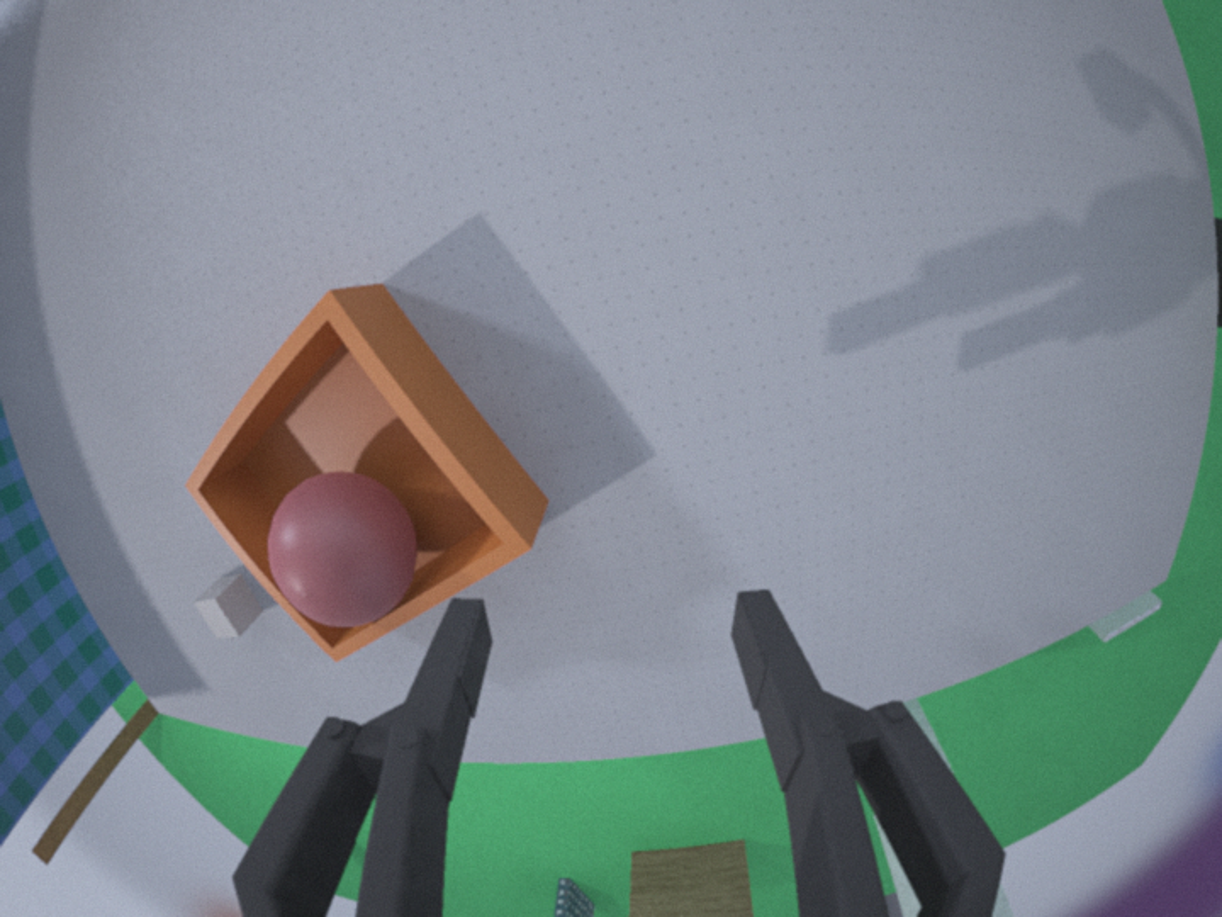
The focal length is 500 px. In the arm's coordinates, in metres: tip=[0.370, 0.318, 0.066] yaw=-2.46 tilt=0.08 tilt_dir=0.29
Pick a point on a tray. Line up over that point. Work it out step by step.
Tray: pixel (360, 433)
Going straight down, the gripper lands at: (623, 466)
Offset right in the image ≈ -0.119 m
Offset up in the image ≈ 0.017 m
Image right, in the arm's axes = (cos(yaw), sin(yaw)) = (cos(-2.46), sin(-2.46)) = (-0.777, -0.630)
Image up, in the arm's axes = (-sin(yaw), cos(yaw)) = (0.630, -0.777)
Move = offset right × image right + offset up × image up = -0.119 × (-0.777, -0.630) + 0.017 × (0.630, -0.777) = (0.103, 0.062) m
New position = tip + move = (0.370, 0.318) + (0.103, 0.062) = (0.473, 0.380) m
Length of the move = √(0.103² + 0.062²) = 0.120 m
Lined up already (within 0.02 m)? 0.120 ≥ 0.02, so no
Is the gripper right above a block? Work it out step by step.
Block: pixel (228, 607)
Going straight down, the gripper lands at: (623, 466)
Offset right in the image ≈ -0.240 m
Offset up in the image ≈ -0.083 m
Image right, in the arm's axes = (cos(yaw), sin(yaw)) = (cos(-2.46), sin(-2.46)) = (-0.777, -0.630)
Image up, in the arm's axes = (-sin(yaw), cos(yaw)) = (0.630, -0.777)
Move = offset right × image right + offset up × image up = -0.240 × (-0.777, -0.630) + (-0.083) × (0.630, -0.777) = (0.134, 0.216) m
New position = tip + move = (0.370, 0.318) + (0.134, 0.216) = (0.504, 0.534) m
Length of the move = √(0.134² + 0.216²) = 0.254 m
Lined up (within 0.02 m)? 0.254 ≥ 0.02, so no
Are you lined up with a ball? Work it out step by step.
Ball: pixel (341, 549)
Going straight down, the gripper lands at: (623, 466)
Offset right in the image ≈ -0.101 m
Offset up in the image ≈ -0.008 m
Image right, in the arm's axes = (cos(yaw), sin(yaw)) = (cos(-2.46), sin(-2.46)) = (-0.777, -0.630)
Image up, in the arm's axes = (-sin(yaw), cos(yaw)) = (0.630, -0.777)
Move = offset right × image right + offset up × image up = -0.101 × (-0.777, -0.630) + (-0.008) × (0.630, -0.777) = (0.073, 0.070) m
New position = tip + move = (0.370, 0.318) + (0.073, 0.070) = (0.443, 0.388) m
Length of the move = √(0.073² + 0.070²) = 0.101 m
Lined up (within 0.02 m)? 0.101 ≥ 0.02, so no
